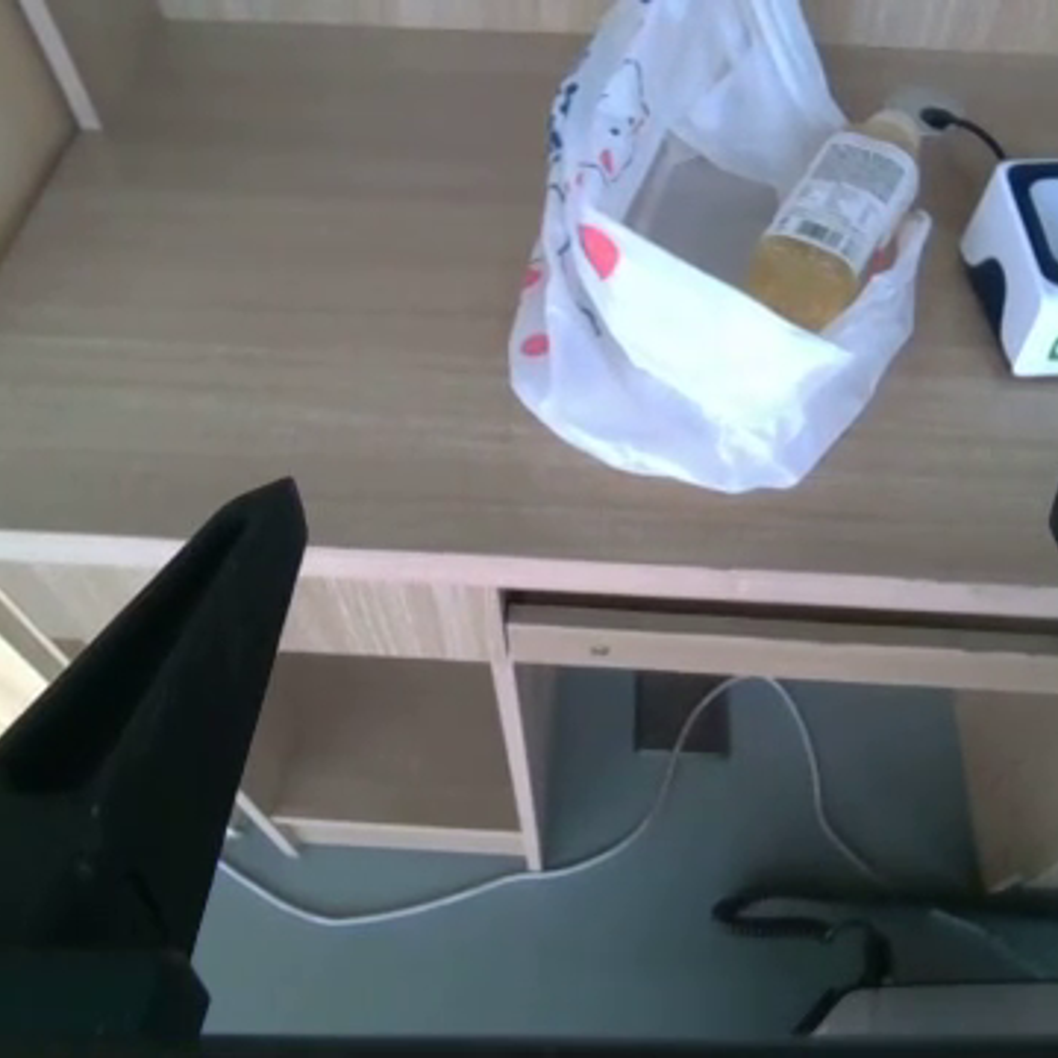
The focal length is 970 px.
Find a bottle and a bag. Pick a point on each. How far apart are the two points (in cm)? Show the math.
Bottle: pixel (856, 192), depth ≈ 54.7 cm
Bag: pixel (706, 395), depth ≈ 45.8 cm
Offset in the image plane ≈ 16.1 cm
Depth offset = 54.7 - 45.8 = 8.9 cm
Total distance = √(offset in the image plane² + depth offset²) = √(16.1² + 8.9²) = 18.4 cm
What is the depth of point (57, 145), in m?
0.650
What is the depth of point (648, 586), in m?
0.489
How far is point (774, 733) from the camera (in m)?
1.200
